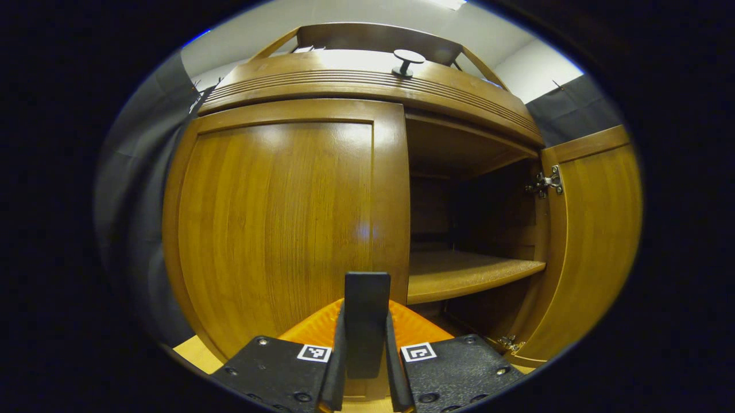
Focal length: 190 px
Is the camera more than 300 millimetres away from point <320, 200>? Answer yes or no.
No
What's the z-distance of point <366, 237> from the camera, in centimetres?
Approx. 14.5 centimetres
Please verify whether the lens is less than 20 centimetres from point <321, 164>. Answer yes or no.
Yes
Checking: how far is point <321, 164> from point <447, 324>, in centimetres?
Approx. 60.8 centimetres
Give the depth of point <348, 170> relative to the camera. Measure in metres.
Approx. 0.150 metres
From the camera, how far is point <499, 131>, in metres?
Approx. 0.187 metres
